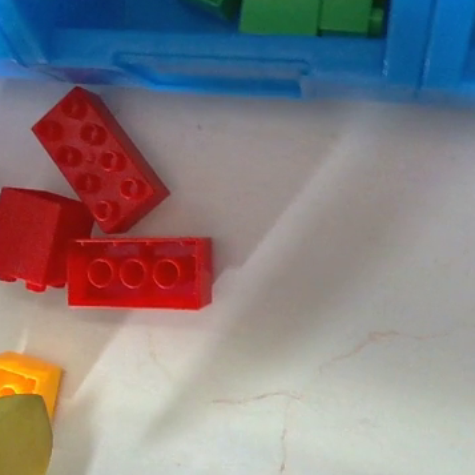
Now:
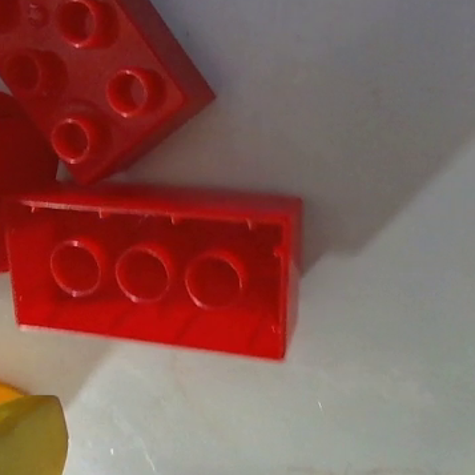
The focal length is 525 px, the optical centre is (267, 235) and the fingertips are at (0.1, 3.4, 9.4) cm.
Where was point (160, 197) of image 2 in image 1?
[142, 236]
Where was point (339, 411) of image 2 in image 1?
[239, 358]
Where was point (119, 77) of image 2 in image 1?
[124, 182]
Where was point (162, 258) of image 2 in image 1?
[142, 264]
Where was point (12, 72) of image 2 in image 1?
[77, 183]
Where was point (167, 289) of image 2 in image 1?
[144, 280]
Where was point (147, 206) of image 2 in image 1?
[135, 239]
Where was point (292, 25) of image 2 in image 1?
[204, 160]
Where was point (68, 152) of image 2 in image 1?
[100, 216]
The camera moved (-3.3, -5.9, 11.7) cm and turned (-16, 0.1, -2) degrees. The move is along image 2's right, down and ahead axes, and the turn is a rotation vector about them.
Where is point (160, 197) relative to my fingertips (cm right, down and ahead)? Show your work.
In image 1: (142, 236)
Lens distortion: small
With the camera's turn undone = (142, 236) rotated by (16, -0.1, 2) degrees = (139, 81)
Shift in y = 81 - 197 = -116 px
Pixels from centre = 81 - 235 = -154 px
Depth = (focal length × move down - pixels from centre × move ahead) / shift = (525 × (-5.9) - (-154) × 11.7) / (-116) = (-3097.5 - (-1801.8)) / (-116) = -1295.7 / (-116) = 11.2 cm
Right of the camera = (x - centre x) × depth / focal length = (160 - 267) × 11.2 / 525 = -2.3 cm
Down from the camera = (y - centre y) × depth / focal length = (197 - 235) × 11.2 / 525 = -0.8 cm
Offset = (right, down, depth) - fingertips = (-2.3, -0.8, 11.2) - (0.1, 3.4, 9.4) = (-2.4, -4.2, 1.8) cm
If I closed now, would that point be between the fingertips? no
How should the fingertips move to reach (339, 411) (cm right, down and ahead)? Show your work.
In image 1: (239, 358)
Lens distortion: small
With the camera's turn undone = (239, 358) rotated by (16, -0.1, 2) degrees = (237, 208)
Shift in y = 208 - 411 = -203 px
Pixels from centre = 208 - 235 = -27 px
Depth = (focal length × move down - pixels from centre × move ahead) / shift = (525 × (-5.9) - (-27) × 11.7) / (-203) = (-3097.5 - (-315.9)) / (-203) = -2781.6 / (-203) = 13.7 cm
Right of the camera = (x - centre x) × depth / focal length = (339 - 267) × 13.7 / 525 = 1.9 cm
Down from the camera = (y - centre y) × depth / focal length = (411 - 235) × 13.7 / 525 = 4.6 cm
Offset = (right, down, depth) - fingertips = (1.9, 4.6, 13.7) - (0.1, 3.4, 9.4) = (1.8, 1.2, 4.3) cm
If I closed now, would that point be between the fingertips? no
